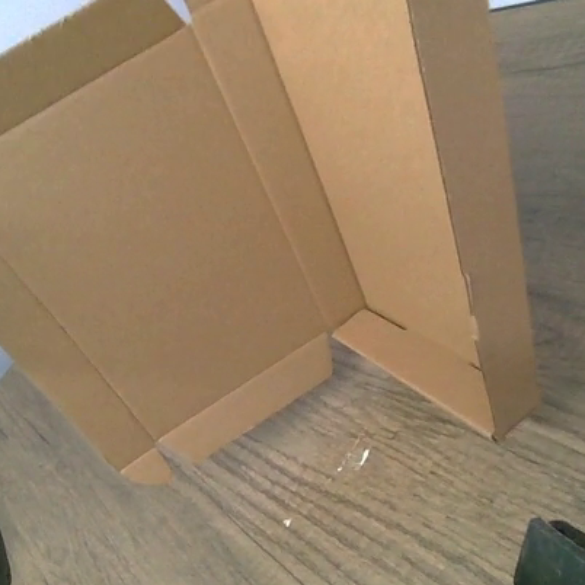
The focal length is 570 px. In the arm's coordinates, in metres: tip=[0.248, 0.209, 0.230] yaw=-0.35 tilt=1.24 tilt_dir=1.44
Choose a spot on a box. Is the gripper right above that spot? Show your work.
Box: pixel (221, 192)
Going straight down, the gripper lands: below the picture
Offset right in the picture ≈ -0.052 m
Offset up in the picture ≈ 0.213 m
Picture right, in the arm's axes = (cos(yaw), sin(yaw)) = (cos(-0.35), sin(-0.35)) = (0.939, -0.343)
Picture up, in the arm's axes = (-sin(yaw), cos(yaw)) = (0.343, 0.939)
Move = offset right * picture right + offset up * picture up = -0.052 * (0.939, -0.343) + 0.213 * (0.343, 0.939) = (0.024, 0.218) m
Goal = tip + move = (0.248, 0.209) + (0.024, 0.218) = (0.272, 0.427) m
Length of the move = sqrt(0.024^2 + 0.218^2) = 0.219 m
Lined up (within 0.02 m)? 0.219 >= 0.02, so no
